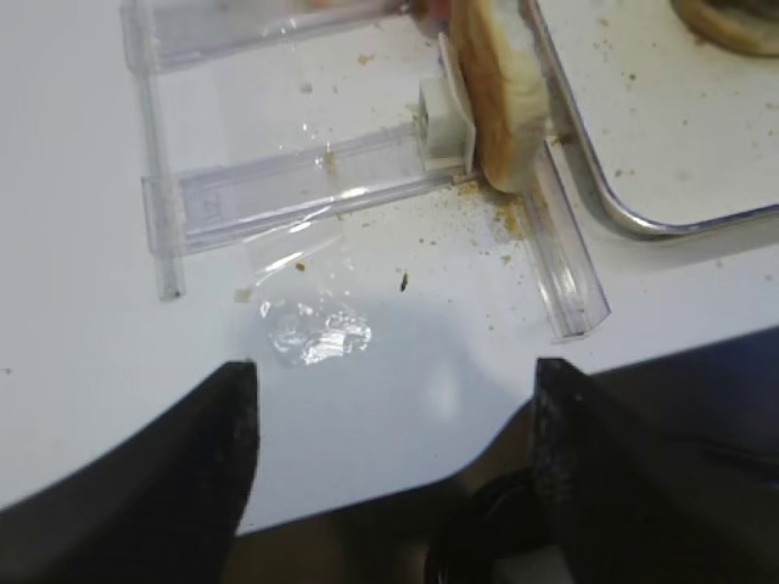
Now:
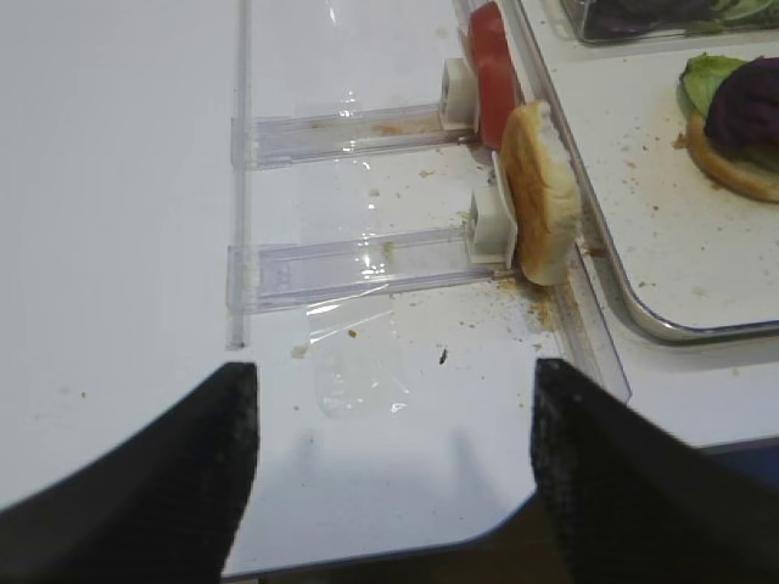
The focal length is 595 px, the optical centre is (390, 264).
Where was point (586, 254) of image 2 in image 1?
[554, 143]
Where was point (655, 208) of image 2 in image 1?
[631, 77]
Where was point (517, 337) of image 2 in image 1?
[484, 250]
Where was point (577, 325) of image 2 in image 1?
[548, 229]
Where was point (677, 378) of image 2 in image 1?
[657, 277]
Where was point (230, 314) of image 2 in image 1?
[158, 259]
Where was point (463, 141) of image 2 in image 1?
[405, 11]
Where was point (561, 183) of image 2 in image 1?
[524, 75]
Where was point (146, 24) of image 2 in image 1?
out of view
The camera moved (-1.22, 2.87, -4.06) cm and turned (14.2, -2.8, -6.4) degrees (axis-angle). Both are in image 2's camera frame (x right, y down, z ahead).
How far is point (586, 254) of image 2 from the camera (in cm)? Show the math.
Same point in image 1: (554, 143)
Lens distortion: small
Corrected for the turn = (554, 143) rotated by (-14.2, 2.8, 6.4) degrees = (587, 312)
Disparity in y = 312 − 254 = 58 px
Pixels from centre = 312 − 264 = 48 px
Depth = (focal length × move down − pixels from centre × move ahead) ÷ disparity = (595 × 2.87 − 48 × (-4.06)) ÷ 58 = (1707.65 − (-194.88)) ÷ 58 = 1902.53 ÷ 58 = 32.8 cm
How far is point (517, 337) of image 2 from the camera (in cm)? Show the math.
Same point in image 1: (484, 250)
Lens distortion: small
Corrected for the turn = (484, 250) rotated by (-14.2, 2.8, 6.4) degrees = (510, 413)
Disparity in y = 413 − 337 = 76 px
Pixels from centre = 413 − 264 = 149 px
Depth = (focal length × move down − pixels from centre × move ahead) ÷ disparity = (595 × 2.87 − 149 × (-4.06)) ÷ 76 = (1707.65 − (-604.94)) ÷ 76 = 2312.59 ÷ 76 = 30.4 cm
